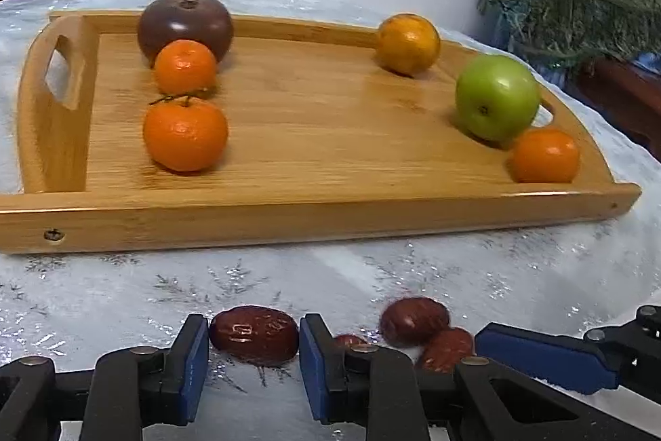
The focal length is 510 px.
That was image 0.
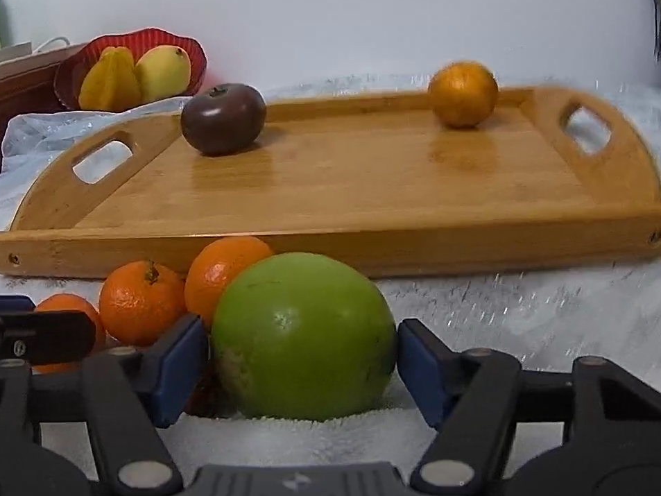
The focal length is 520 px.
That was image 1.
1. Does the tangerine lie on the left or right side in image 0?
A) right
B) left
B
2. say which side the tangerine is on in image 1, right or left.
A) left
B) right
A
